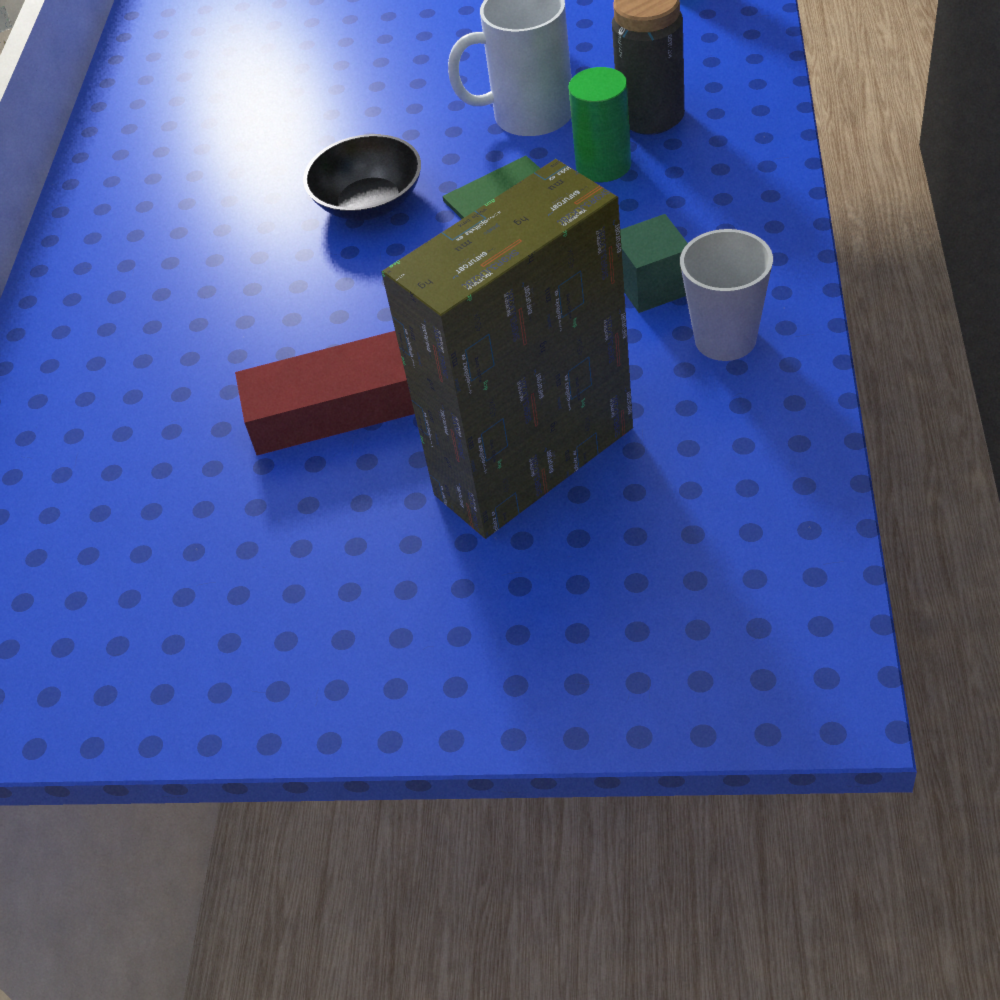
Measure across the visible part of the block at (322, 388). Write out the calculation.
Actual size ≈ 6.7 cm
Edges: (313, 352), (334, 434)
Size in the image = √((334 - 313)² + (434 - 352)²) = 85 px
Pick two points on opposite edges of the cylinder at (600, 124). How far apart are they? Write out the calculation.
Actual size ≈ 4.8 cm
Edges: (572, 126), (628, 123)
Size in the image = √((628 - 572)² + (126 - 123)²) = 56 px
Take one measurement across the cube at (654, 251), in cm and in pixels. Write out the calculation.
Actual size ≈ 6.9 cm
Edges: (652, 218), (658, 305)
Size in the image = √((658 - 652)² + (305 - 218)²) = 87 px
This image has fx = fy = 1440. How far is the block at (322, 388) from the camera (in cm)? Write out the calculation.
Depth = focal length · actual size / size in the image = 1440 · 6.7 / 85 = 113.5 cm
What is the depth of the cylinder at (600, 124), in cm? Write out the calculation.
Depth = focal length · actual size / size in the image = 1440 · 4.8 / 56 = 123.4 cm
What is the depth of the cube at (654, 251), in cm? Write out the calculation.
Depth = focal length · actual size / size in the image = 1440 · 6.9 / 87 = 114.2 cm
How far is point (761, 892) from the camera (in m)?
1.651
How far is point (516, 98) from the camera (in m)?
1.292
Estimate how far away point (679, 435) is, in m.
1.071
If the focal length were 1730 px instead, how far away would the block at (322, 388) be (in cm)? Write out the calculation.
Depth = focal length · actual size / size in the image = 1730 · 6.7 / 85 = 136.4 cm
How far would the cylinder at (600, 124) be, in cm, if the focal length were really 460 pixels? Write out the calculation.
Depth = focal length · actual size / size in the image = 460 · 4.8 / 56 = 39.4 cm
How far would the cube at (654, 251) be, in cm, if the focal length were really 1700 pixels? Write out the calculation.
Depth = focal length · actual size / size in the image = 1700 · 6.9 / 87 = 134.8 cm
